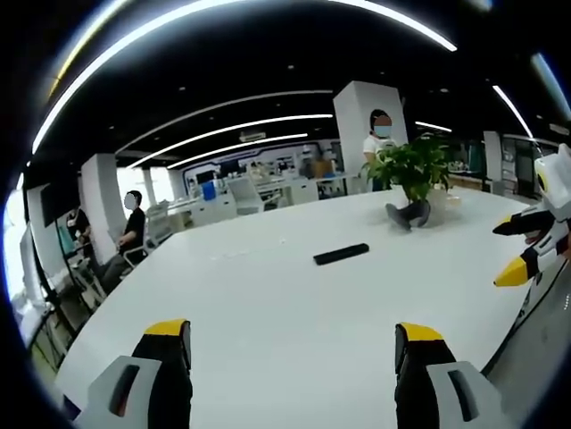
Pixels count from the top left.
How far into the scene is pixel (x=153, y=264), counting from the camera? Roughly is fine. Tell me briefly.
From the lens, pixel (x=153, y=264) is about 636 millimetres away.
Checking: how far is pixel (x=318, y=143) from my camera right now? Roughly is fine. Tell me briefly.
Pixel (x=318, y=143) sits 4907 millimetres from the camera.
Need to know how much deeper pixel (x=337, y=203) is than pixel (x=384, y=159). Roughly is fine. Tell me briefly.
The front-to-back separation from pixel (x=384, y=159) back to pixel (x=337, y=203) is 423 millimetres.
